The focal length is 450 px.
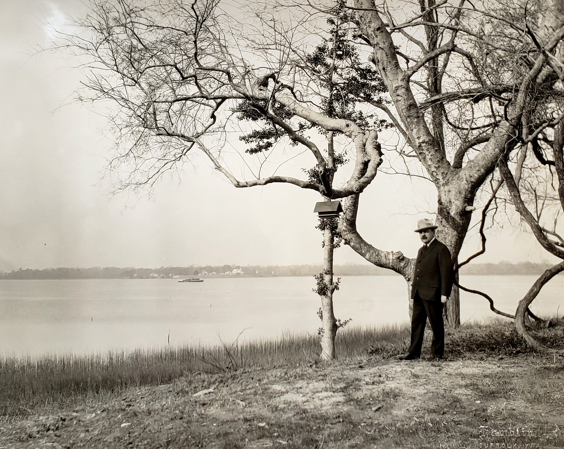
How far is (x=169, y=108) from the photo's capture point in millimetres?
5062

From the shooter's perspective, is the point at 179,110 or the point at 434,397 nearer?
the point at 434,397

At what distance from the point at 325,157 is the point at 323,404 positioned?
3308 mm

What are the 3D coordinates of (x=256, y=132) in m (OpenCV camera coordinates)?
(-0.36, -1.30, 6.30)

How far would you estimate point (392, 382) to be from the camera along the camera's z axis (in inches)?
158

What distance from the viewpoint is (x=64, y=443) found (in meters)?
3.29

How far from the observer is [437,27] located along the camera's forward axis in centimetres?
602

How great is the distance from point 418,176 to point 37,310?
6036 mm

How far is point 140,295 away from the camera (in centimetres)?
730

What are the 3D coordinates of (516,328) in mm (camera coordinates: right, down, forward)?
(2989, 1333, 5684)

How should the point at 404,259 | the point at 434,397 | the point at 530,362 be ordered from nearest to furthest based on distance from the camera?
the point at 434,397 < the point at 530,362 < the point at 404,259

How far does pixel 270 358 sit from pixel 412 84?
470cm

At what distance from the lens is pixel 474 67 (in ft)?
16.2

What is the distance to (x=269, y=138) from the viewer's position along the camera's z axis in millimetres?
6414

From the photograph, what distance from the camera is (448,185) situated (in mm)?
5469

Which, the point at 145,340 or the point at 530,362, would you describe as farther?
the point at 145,340

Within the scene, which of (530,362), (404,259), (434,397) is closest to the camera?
(434,397)

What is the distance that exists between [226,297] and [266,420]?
4.71 m

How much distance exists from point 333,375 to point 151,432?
1.82 m

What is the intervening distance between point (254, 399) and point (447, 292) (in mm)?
2235

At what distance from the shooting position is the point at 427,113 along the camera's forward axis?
21.9 ft

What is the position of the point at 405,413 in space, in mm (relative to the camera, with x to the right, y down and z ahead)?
(923, 1418, 3330)

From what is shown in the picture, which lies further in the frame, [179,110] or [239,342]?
[239,342]
